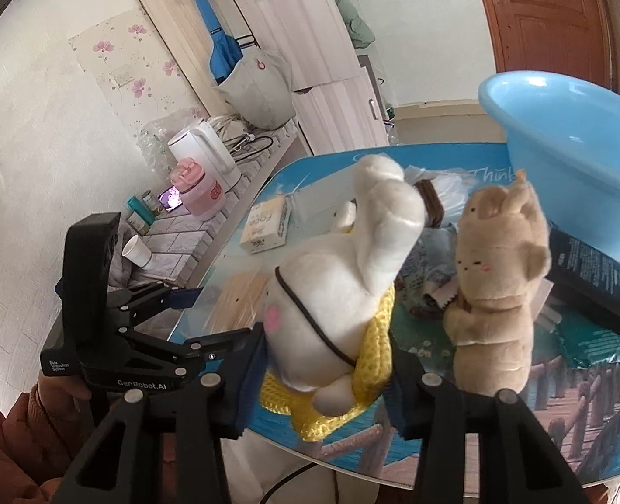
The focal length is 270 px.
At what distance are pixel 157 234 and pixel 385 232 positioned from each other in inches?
34.42

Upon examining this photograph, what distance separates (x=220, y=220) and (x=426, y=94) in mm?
1413

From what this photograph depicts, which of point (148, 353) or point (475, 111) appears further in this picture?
point (475, 111)

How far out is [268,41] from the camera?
74.3 cm

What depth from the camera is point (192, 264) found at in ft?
1.96

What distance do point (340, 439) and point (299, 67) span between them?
3.393ft

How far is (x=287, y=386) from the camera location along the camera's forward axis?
0.330 ft

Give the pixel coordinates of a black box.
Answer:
(595, 278)

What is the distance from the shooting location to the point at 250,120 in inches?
34.98

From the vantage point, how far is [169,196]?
0.80 meters

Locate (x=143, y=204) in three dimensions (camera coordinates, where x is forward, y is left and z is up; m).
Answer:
(0.829, 0.607, 0.174)

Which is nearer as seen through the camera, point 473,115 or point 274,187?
point 274,187

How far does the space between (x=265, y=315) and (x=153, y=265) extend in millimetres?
681

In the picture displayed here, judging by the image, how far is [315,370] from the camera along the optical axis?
3.62 inches

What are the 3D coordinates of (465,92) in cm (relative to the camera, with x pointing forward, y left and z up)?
(117.8, -89.9, 95.1)

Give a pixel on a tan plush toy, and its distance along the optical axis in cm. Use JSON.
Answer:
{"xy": [495, 296], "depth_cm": 9.1}

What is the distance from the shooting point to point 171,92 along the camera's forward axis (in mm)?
888

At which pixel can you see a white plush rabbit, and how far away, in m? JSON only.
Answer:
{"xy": [346, 287], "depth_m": 0.092}

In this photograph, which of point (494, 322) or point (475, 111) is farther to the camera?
point (475, 111)

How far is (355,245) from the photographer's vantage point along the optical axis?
9.5 centimetres

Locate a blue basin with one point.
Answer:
(587, 151)
